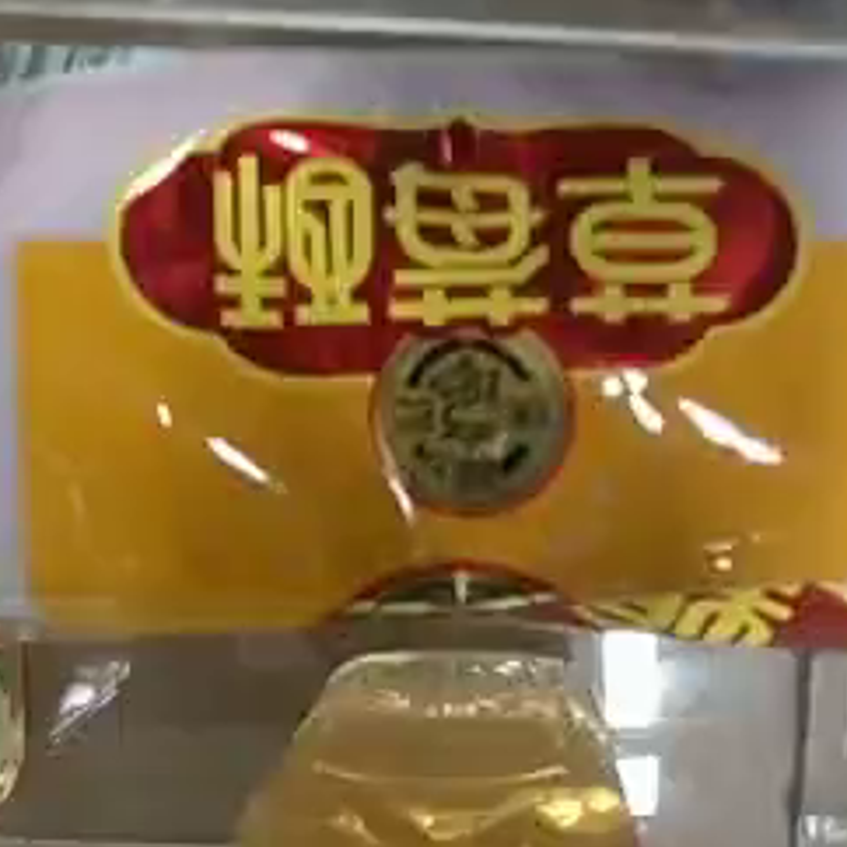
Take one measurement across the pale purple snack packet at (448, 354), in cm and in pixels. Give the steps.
Real size ≈ 5.3 cm
Edge pixels: (443, 605), (454, 55)
Apparent size = √((454 − 443)² + (605 − 55)²) = 550 px
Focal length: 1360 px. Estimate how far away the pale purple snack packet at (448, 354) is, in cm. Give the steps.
Distance = focal length × real size ÷ apparent size = 1360 × 5.3 ÷ 550 = 13.1 cm
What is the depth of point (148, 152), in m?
0.124
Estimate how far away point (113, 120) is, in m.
0.126
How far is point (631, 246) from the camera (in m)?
0.125
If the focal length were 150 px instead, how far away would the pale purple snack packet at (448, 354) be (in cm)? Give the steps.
Distance = focal length × real size ÷ apparent size = 150 × 5.3 ÷ 550 = 1.4 cm
